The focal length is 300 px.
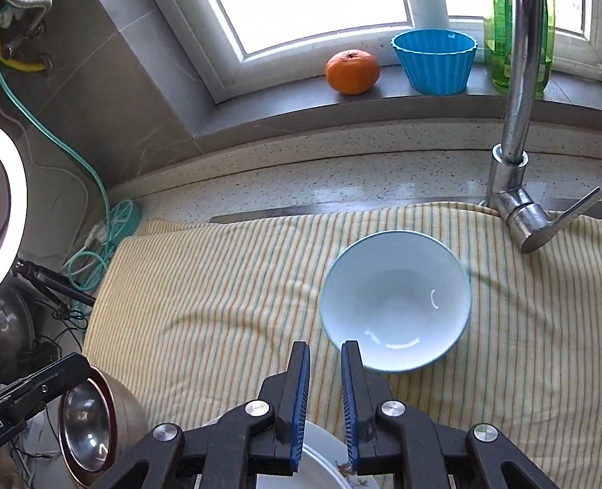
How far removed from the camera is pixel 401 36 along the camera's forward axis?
1.065 ft

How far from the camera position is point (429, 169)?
371 millimetres

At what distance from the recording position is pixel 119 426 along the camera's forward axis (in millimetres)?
208

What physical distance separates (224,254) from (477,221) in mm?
290

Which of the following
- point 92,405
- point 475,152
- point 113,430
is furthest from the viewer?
point 475,152

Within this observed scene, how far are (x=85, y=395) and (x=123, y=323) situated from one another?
0.462ft

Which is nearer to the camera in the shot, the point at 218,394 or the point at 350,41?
the point at 218,394

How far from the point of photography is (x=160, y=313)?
1.137 ft

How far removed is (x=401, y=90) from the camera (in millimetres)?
352

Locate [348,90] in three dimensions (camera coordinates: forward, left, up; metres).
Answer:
(0.364, -0.059, 0.208)

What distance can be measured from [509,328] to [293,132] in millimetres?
378

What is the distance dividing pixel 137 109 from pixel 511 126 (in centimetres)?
51.7

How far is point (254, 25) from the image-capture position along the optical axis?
16.31 inches

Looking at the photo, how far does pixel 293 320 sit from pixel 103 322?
32.5cm

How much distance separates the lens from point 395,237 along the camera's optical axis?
0.228 m

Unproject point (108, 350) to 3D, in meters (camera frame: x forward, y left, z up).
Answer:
(0.350, 0.281, -0.144)

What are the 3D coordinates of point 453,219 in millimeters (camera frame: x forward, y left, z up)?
(278, -153, 28)

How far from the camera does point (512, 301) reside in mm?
214

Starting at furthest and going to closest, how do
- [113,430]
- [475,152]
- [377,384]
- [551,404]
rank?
[475,152]
[113,430]
[551,404]
[377,384]

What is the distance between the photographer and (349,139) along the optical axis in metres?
0.407

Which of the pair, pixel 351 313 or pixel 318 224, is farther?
pixel 318 224

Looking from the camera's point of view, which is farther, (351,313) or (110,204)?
(110,204)
